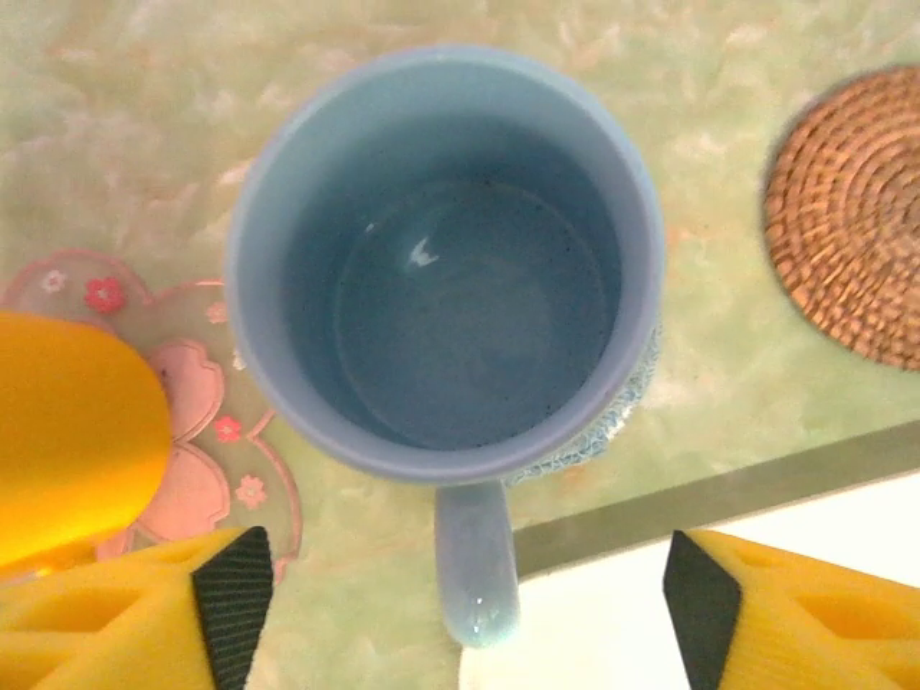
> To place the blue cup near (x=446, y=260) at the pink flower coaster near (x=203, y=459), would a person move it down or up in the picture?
down
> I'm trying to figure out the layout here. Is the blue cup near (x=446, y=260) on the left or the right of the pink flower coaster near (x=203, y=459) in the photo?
right
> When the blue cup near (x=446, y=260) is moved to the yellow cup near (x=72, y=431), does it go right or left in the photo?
left
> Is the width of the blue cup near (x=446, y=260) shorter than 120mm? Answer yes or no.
yes
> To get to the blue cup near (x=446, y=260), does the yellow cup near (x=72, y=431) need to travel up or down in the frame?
up
